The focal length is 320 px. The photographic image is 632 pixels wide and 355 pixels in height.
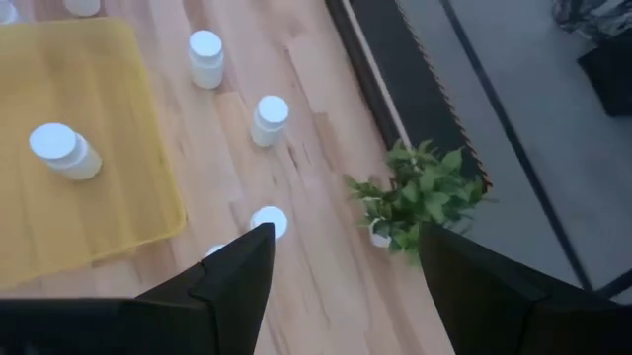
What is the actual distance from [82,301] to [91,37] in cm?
44.1

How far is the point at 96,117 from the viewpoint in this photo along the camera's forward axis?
0.381 metres

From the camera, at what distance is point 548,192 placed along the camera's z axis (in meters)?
1.437

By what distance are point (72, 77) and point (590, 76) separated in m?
2.165

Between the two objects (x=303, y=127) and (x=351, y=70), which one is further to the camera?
(x=351, y=70)

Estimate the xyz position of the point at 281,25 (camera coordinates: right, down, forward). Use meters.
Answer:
(-0.056, -0.240, 0.496)

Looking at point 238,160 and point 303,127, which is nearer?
point 238,160

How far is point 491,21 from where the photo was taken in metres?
1.647

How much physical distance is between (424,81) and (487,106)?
3.612 feet

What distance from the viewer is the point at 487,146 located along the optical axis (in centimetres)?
139.3

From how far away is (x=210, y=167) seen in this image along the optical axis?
405 mm

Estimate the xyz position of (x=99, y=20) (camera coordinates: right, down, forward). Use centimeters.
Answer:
(-23.7, -17.3, 34.5)

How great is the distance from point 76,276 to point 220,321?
365 millimetres

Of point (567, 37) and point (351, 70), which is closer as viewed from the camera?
point (351, 70)

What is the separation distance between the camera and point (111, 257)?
34.7 cm

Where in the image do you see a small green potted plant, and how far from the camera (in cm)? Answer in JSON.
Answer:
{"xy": [420, 197], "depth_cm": 32.7}

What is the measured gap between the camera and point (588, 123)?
1621 millimetres

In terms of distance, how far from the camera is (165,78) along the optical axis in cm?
41.9
